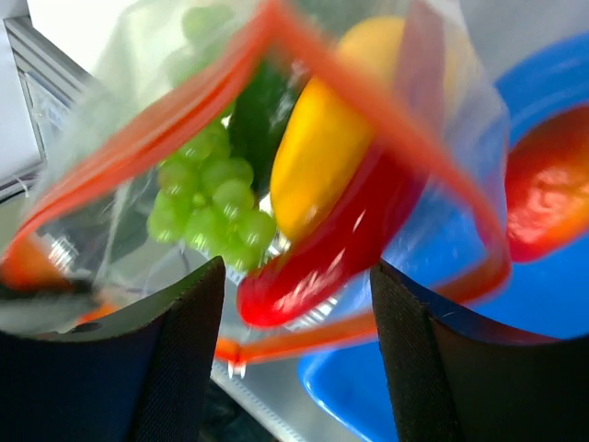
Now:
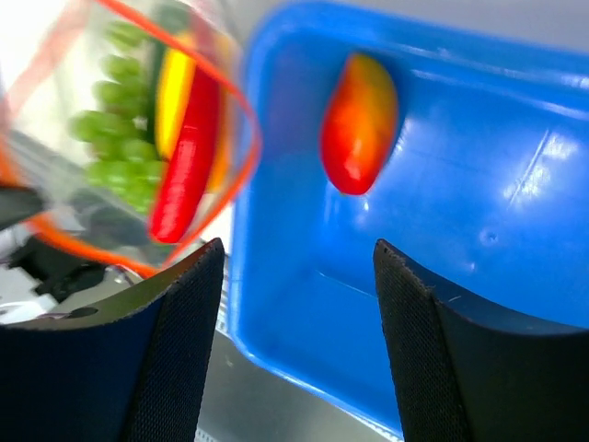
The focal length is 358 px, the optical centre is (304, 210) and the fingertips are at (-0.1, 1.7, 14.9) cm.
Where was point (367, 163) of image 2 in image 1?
[556, 236]
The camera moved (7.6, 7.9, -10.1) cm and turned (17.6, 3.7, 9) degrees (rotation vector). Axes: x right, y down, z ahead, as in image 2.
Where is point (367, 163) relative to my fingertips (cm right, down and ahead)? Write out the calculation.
Match in image 1: (556, 236)
Lens distortion: small
With the camera's turn undone = (556, 236) rotated by (-17.6, -3.7, -9) degrees = (545, 309)
Parallax in x = 545 - 367 = 178 px
Pixels from centre = 545 - 304 = 241 px
Depth = (focal length * move right - pixels from centre * move ahead) / parallax = (358 * 7.6 - 241 * (-10.1)) / 178 = (2720.8 - (-2434.1)) / 178 = 5154.9 / 178 = 29.0 cm
Right of the camera = (x - centre x) * depth / focal length = (367 - 304) * 29.0 / 358 = 5.1 cm
Down from the camera = (y - centre y) * depth / focal length = (163 - 210) * 29.0 / 358 = -3.8 cm
From the fingertips = (right, down, depth) - fingertips = (5.1, -3.8, 29.0) - (-0.1, 1.7, 14.9) = (5.2, -5.5, 14.1) cm
Between the fingers? no
